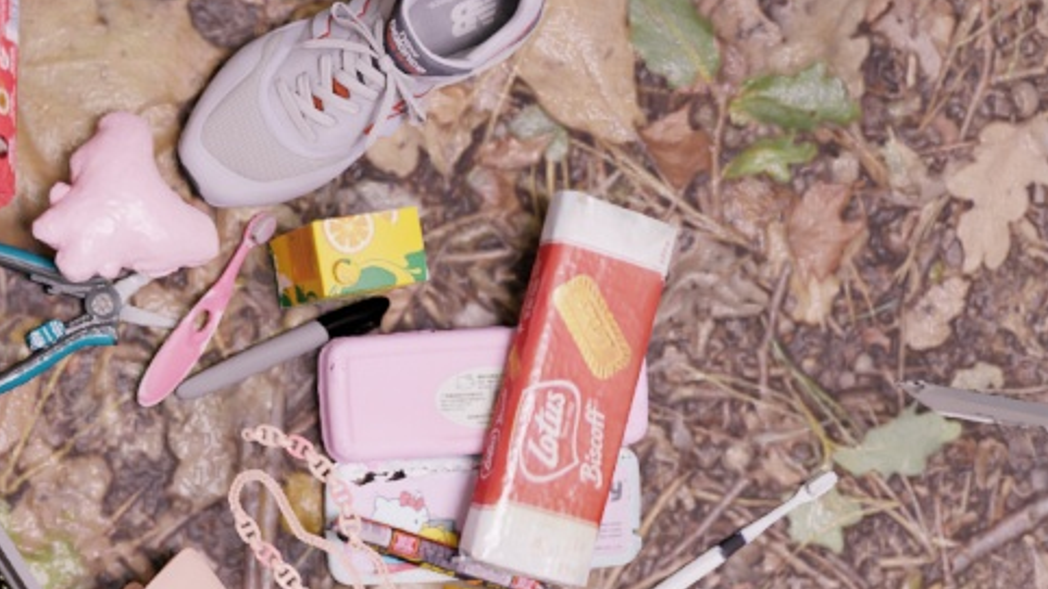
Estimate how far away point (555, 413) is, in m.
1.141
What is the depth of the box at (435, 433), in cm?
119.1
